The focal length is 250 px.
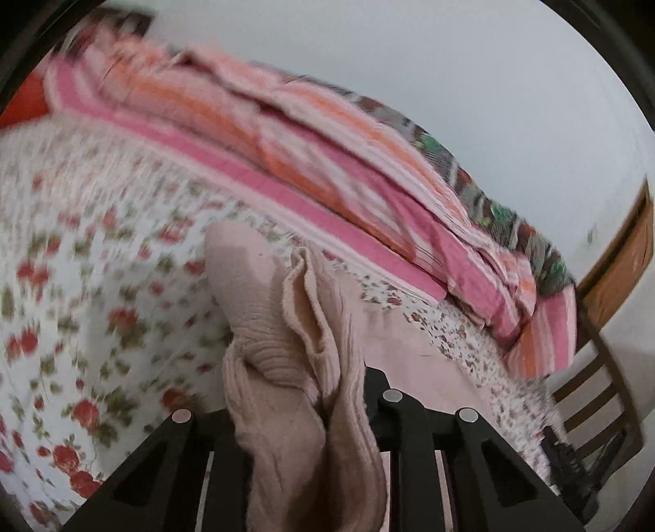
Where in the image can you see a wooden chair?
(610, 366)

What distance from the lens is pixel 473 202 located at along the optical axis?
0.570 metres

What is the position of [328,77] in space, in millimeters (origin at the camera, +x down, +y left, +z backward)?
(-546, -12, -500)

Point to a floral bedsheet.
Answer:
(82, 287)

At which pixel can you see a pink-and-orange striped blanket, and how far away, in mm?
(328,164), 399 mm

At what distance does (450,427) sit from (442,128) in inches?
28.49

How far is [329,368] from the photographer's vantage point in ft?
0.275

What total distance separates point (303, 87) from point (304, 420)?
1.705 feet

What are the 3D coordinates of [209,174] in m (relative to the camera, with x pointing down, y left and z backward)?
(-0.177, 0.183, -0.346)

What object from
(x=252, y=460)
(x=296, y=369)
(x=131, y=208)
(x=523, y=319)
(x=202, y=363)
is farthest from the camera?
(x=523, y=319)

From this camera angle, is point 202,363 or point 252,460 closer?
point 252,460

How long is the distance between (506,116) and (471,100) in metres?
0.147

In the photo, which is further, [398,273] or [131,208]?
[398,273]

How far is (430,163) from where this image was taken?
1.587 feet

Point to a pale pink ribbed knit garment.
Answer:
(262, 311)

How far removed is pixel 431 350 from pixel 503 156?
2.184 ft

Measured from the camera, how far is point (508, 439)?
0.891 ft

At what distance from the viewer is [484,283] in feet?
1.619

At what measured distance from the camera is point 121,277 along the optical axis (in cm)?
15.7

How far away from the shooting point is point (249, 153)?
1.288ft

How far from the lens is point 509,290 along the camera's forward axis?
514 mm
